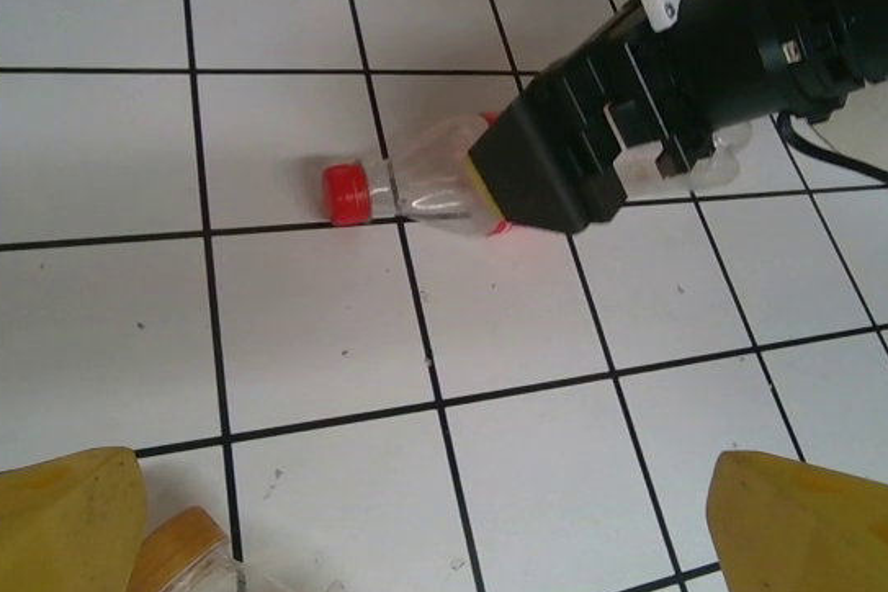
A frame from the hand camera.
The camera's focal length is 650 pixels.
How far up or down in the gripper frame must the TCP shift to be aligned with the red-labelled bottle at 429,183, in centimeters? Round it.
Down by 6 centimeters.
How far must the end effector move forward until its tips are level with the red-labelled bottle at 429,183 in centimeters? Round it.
~27 centimeters.
